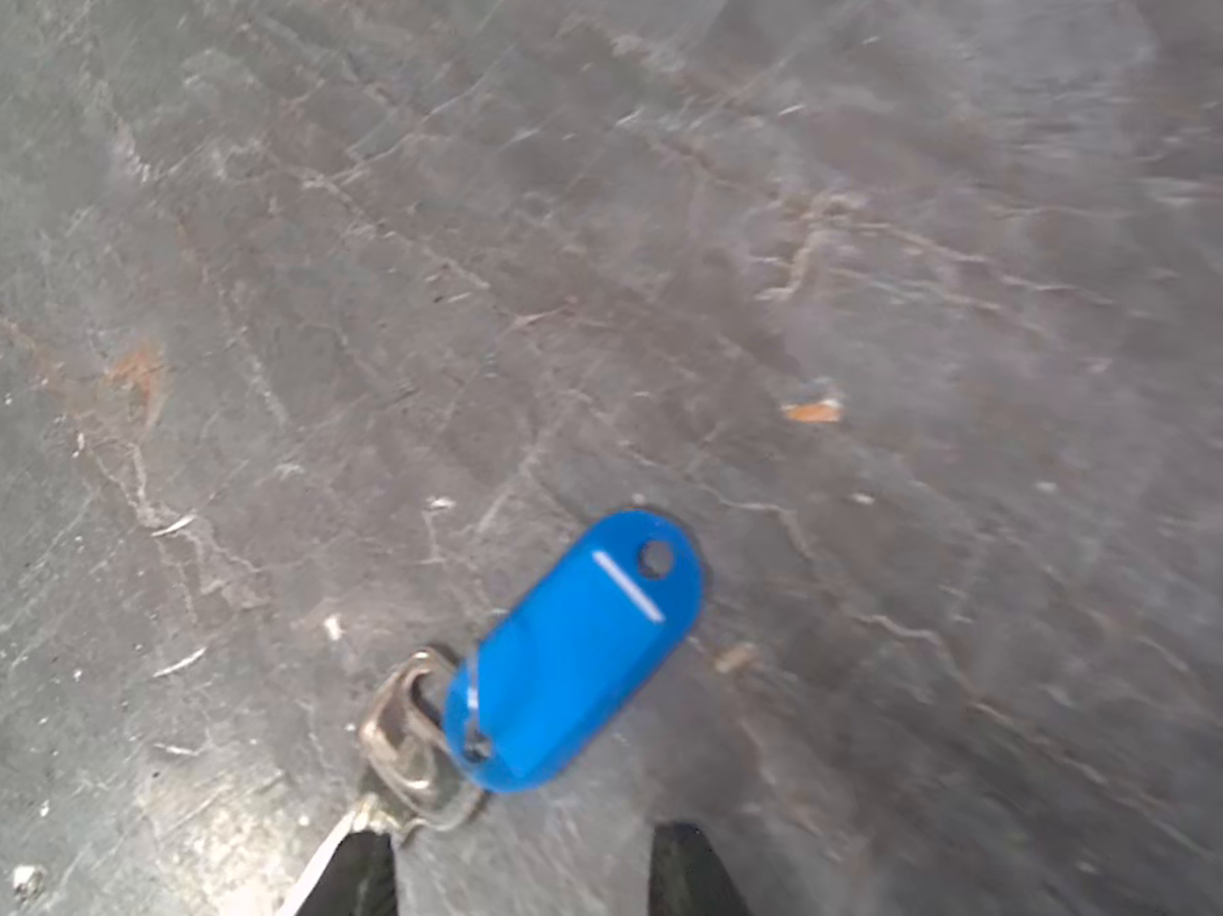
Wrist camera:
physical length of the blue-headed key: 0.049 metres
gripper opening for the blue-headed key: 0.022 metres
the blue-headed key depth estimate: 0.146 metres
